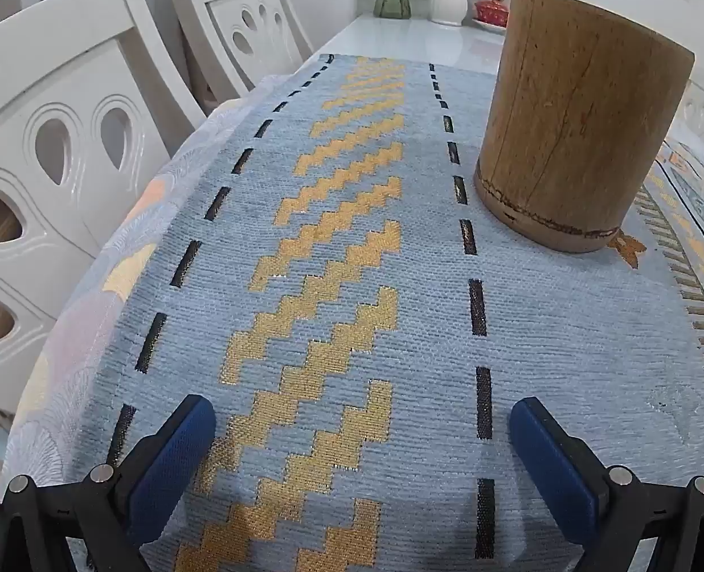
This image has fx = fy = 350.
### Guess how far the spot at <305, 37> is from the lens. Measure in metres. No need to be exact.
0.59m

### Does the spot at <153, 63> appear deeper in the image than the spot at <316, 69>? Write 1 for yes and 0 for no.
0

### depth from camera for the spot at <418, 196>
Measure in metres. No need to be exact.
0.18m

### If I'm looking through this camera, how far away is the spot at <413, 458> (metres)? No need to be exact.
0.10m

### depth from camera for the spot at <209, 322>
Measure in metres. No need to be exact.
0.13m

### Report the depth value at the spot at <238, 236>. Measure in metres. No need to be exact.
0.16m

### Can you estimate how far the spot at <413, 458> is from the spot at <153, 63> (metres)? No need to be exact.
0.35m

